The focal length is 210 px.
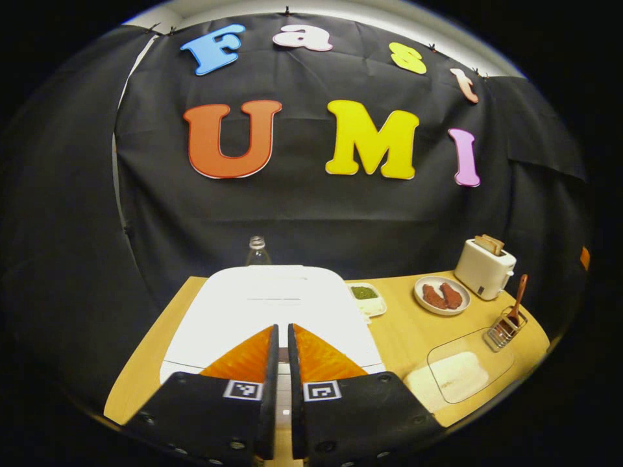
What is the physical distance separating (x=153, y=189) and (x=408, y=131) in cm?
86.8

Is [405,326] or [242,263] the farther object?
[242,263]

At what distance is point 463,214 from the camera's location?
0.725m

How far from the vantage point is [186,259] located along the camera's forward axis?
2.086 ft

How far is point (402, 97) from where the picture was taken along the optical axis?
51.9 cm

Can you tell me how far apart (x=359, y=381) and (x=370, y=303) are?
1.524 ft

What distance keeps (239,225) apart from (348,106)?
55.1 cm

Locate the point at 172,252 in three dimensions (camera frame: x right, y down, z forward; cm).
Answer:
(-49.0, 7.5, 61.1)

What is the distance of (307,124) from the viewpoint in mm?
536

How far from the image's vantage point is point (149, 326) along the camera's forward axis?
573 millimetres

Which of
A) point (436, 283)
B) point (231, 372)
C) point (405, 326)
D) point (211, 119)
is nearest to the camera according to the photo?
point (231, 372)

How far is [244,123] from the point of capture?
507 millimetres

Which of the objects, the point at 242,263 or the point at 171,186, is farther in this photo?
the point at 242,263

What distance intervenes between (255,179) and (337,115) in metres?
0.340

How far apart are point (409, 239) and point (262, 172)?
0.586 m

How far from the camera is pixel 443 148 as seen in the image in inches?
23.85

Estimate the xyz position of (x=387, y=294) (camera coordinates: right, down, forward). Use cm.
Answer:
(22.3, 19.7, 55.2)

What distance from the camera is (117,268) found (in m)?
0.456

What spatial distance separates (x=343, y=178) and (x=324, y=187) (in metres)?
0.070

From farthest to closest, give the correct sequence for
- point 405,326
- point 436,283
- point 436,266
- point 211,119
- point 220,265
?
point 436,266 > point 220,265 > point 436,283 > point 211,119 > point 405,326

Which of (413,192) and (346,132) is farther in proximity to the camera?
(413,192)

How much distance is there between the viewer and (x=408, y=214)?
68.9cm

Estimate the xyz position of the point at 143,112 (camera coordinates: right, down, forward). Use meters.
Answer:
(-0.526, -0.458, 0.385)
